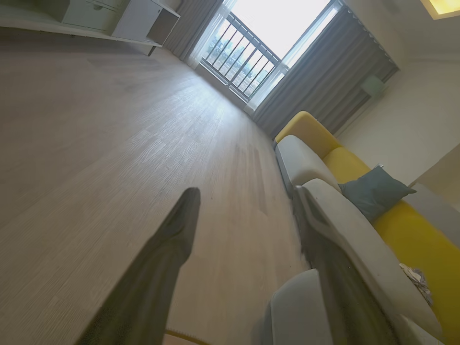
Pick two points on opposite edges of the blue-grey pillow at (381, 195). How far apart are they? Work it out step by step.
Real size ≈ 34.8 cm
Endpoints: (366, 174), (390, 208)
Size in the image = √((390 − 366)² + (208 − 174)²) = 42 px
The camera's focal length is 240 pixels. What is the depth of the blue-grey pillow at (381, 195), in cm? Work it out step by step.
Distance from the camera = focal length × real size / size in the image = 240 × 34.8 / 42 = 198.9 cm
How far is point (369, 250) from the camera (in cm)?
117.0
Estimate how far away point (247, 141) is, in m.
2.449
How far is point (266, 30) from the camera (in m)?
3.330
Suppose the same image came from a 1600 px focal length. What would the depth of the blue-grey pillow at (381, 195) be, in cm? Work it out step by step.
Distance from the camera = focal length × real size / size in the image = 1600 × 34.8 / 42 = 1325.7 cm
